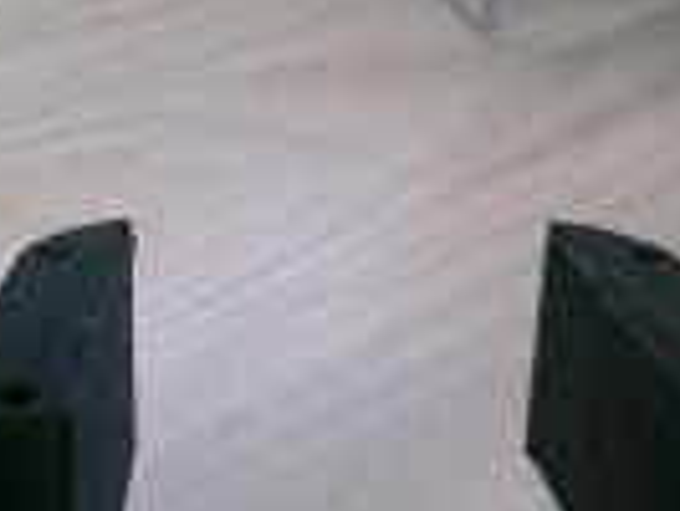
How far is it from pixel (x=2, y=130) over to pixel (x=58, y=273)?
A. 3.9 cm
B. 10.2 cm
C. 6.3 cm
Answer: B
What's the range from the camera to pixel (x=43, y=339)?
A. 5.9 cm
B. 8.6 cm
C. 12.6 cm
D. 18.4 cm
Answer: B
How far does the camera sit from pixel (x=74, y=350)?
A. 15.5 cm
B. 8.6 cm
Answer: B
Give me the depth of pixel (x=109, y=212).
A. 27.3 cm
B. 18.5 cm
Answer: B
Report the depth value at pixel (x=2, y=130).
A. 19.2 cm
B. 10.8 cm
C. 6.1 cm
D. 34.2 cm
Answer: A
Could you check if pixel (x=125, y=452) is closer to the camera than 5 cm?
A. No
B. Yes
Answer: A
